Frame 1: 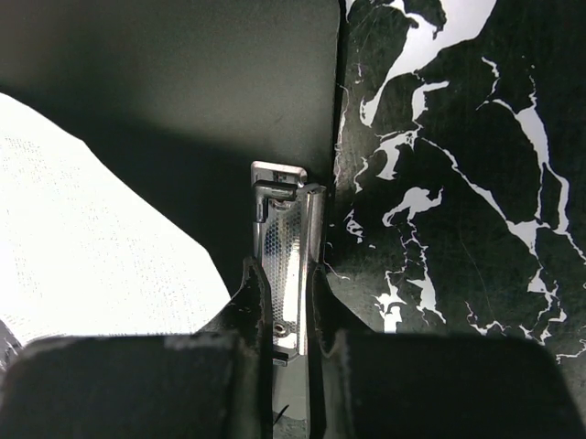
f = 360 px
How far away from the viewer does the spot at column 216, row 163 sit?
13.9 cm
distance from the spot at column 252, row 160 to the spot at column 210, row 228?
3.6 cm
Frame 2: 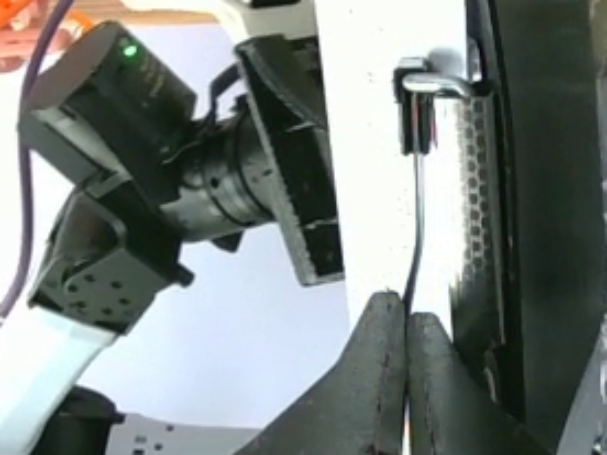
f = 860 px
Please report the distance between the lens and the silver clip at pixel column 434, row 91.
13.6 cm
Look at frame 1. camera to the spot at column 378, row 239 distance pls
13.6 cm
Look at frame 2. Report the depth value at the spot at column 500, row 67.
13.1 cm
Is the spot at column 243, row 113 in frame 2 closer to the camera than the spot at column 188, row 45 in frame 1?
nope
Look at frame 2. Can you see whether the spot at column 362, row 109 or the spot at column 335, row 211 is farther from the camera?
the spot at column 335, row 211
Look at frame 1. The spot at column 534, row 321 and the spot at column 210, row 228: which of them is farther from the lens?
the spot at column 210, row 228
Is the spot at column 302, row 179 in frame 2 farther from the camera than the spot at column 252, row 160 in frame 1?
yep
